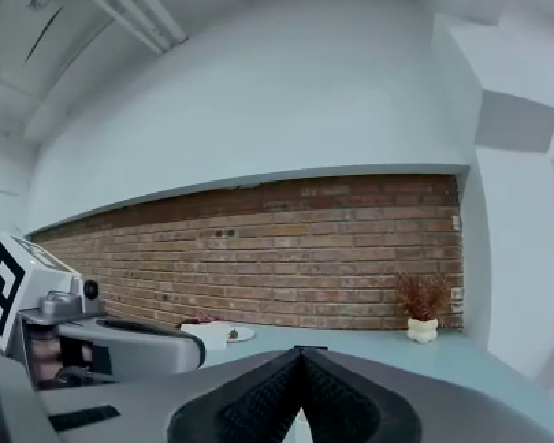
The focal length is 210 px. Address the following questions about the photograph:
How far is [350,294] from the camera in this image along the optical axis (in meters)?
0.796

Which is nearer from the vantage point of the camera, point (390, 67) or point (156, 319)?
point (390, 67)

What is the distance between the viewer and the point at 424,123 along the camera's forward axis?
2.317 feet

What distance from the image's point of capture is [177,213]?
3.912ft

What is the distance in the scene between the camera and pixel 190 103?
1.162 metres

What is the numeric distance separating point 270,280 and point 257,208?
0.354 meters

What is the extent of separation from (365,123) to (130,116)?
1.677 metres

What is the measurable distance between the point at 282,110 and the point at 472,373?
1.195m

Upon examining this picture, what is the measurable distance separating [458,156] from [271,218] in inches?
33.77

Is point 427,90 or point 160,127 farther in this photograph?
point 160,127

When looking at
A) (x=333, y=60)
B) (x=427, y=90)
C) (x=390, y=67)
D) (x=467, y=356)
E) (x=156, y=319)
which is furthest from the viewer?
(x=156, y=319)

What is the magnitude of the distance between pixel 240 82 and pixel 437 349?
1.510m

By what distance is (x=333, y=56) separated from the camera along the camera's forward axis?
91.2 centimetres

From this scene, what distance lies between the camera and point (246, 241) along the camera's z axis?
3.295 ft

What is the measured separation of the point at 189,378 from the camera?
0.063m

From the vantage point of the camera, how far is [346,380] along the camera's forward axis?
62mm

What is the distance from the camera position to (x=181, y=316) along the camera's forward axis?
41.43 inches

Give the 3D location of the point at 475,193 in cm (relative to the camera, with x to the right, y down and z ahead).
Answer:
(75.1, -13.4, 59.1)

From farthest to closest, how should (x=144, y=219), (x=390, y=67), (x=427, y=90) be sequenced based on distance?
(x=144, y=219) > (x=390, y=67) > (x=427, y=90)

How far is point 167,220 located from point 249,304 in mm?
723

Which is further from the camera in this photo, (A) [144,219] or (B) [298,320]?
(A) [144,219]

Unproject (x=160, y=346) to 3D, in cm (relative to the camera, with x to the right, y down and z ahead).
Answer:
(-8.1, 8.1, 11.7)

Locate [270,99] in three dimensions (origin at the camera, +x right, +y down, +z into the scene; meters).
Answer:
(-0.043, -0.604, 0.966)
